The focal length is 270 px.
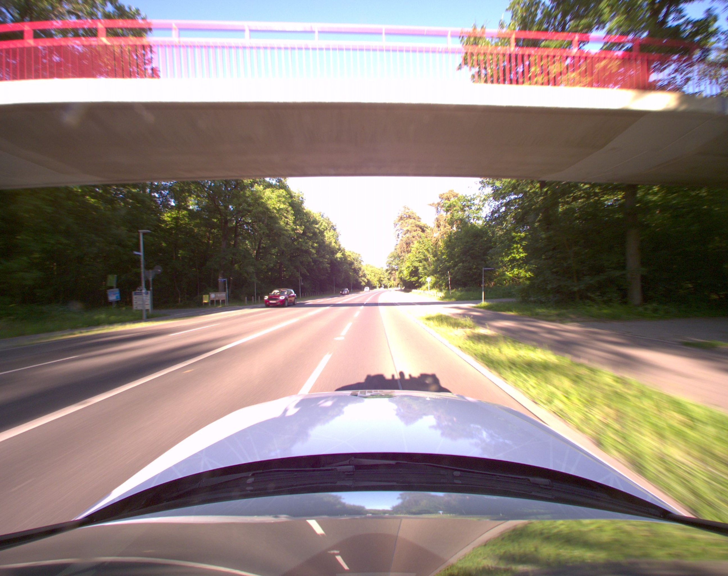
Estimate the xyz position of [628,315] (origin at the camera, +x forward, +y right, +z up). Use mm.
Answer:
(11015, 10488, -1172)

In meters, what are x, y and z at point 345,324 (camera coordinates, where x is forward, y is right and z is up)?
(11.53, -1.00, -1.60)

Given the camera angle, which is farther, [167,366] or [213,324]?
[213,324]

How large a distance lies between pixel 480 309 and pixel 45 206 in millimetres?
23298

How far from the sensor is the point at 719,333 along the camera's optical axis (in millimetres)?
7567

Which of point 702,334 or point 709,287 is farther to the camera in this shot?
point 709,287

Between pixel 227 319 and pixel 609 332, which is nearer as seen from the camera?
pixel 609 332

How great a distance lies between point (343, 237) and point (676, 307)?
69865mm

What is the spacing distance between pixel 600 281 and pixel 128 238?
27.4 meters

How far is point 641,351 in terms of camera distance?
19.5ft

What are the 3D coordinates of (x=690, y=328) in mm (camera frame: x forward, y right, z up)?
(8322, 9821, -1276)

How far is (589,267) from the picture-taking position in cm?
1499

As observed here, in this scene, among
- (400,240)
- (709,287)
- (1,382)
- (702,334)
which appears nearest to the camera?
(1,382)

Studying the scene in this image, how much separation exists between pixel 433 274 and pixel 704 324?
1832 inches

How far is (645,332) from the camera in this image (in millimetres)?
7884

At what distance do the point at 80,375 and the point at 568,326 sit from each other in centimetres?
1322

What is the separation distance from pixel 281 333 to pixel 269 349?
2.63 meters

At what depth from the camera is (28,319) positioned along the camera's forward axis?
44.6 feet

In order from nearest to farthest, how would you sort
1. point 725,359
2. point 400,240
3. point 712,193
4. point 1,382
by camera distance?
1. point 1,382
2. point 725,359
3. point 712,193
4. point 400,240

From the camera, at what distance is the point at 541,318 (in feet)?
39.0

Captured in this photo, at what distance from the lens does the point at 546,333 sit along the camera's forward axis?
27.5 feet

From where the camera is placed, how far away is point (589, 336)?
7.71 meters

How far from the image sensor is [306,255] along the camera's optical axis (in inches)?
1921
